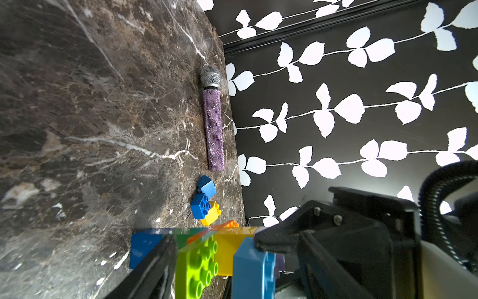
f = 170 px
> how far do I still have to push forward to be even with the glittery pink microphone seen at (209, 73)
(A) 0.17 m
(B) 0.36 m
B
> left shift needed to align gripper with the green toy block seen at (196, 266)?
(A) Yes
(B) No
A
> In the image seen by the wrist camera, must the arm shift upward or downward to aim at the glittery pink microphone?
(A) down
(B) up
B
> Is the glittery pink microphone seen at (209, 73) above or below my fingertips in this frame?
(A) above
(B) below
A
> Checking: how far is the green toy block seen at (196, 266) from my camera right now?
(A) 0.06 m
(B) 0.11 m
B
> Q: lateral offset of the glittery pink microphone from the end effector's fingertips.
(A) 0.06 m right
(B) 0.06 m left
B
